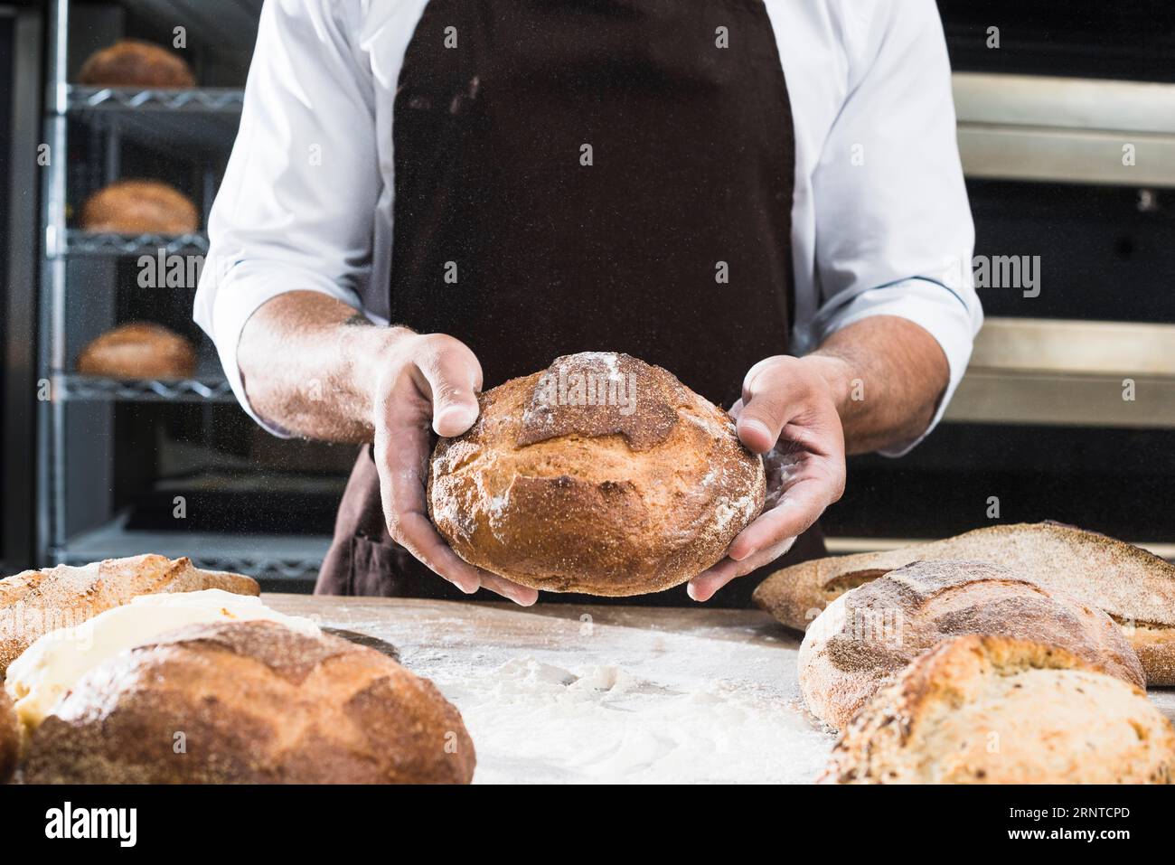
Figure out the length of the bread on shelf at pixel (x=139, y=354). Approximately 0.17 metres.
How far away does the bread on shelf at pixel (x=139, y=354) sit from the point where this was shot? Approximately 2.14 metres.
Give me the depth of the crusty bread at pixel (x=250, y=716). Approximately 0.96 metres.
